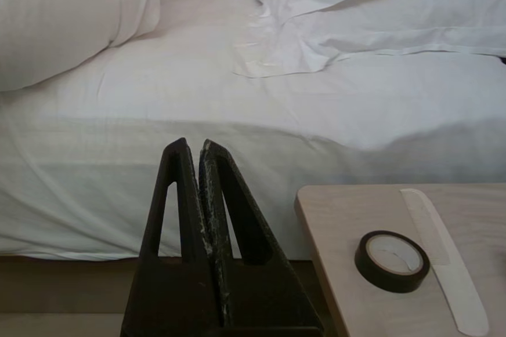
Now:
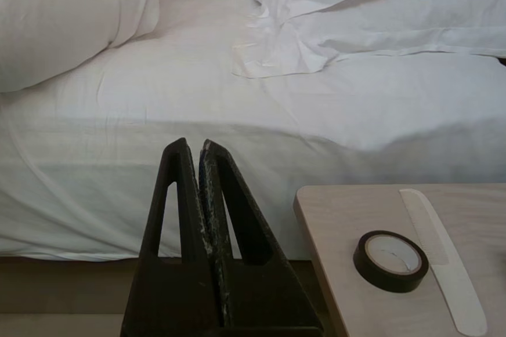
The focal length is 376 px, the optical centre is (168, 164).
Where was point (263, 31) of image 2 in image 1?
[264, 30]
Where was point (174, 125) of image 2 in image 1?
[174, 125]
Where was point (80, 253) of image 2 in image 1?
[80, 252]
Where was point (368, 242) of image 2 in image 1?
[369, 242]
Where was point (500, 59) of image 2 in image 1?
[502, 58]
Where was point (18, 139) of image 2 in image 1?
[19, 138]
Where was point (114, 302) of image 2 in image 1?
[114, 302]
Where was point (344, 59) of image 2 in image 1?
[345, 58]
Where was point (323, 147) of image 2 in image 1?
[324, 146]
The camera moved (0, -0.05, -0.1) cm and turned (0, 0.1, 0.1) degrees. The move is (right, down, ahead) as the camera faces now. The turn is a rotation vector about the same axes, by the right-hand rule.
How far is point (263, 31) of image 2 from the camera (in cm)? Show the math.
In image 1: (264, 30)
Lens distortion: small
Without the rotation = (264, 30) rotated by (0, -0.1, -0.1) degrees = (263, 30)
Disparity in y = 30 - 31 = -1 px, too small to triangulate
Depth by eye ≈ 57.1 cm
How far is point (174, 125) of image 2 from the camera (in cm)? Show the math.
In image 1: (174, 125)
Lens distortion: small
Without the rotation = (174, 125) rotated by (0, -0.1, -0.1) degrees = (173, 125)
Disparity in x = 173 - 174 = -1 px, too small to triangulate
Depth by eye ≈ 44.8 cm
